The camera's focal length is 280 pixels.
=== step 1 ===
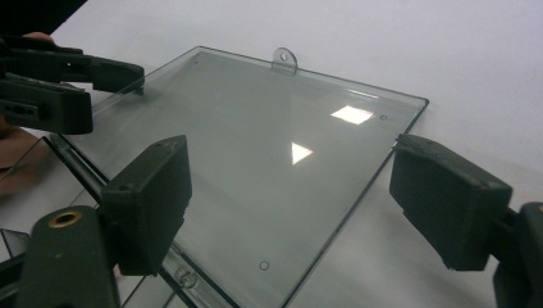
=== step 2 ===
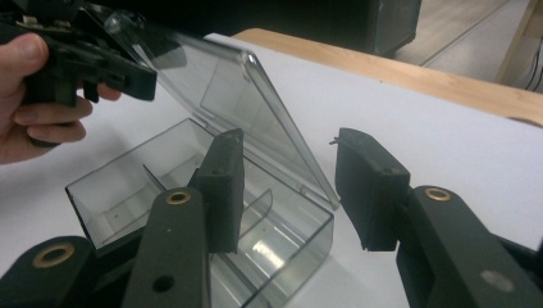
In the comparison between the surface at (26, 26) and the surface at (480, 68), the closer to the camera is the surface at (26, 26).
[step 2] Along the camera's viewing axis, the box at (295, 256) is 0.157 metres out.
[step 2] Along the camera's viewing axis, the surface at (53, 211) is 0.271 metres out.
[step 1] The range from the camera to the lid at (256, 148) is 0.165 metres.
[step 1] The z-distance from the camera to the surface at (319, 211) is 0.133 metres.
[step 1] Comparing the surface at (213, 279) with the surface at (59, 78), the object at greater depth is the surface at (59, 78).
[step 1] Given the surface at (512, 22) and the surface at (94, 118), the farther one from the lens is the surface at (94, 118).
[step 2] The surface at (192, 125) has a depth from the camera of 0.278 metres.
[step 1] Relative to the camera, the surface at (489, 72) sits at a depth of 0.137 metres.
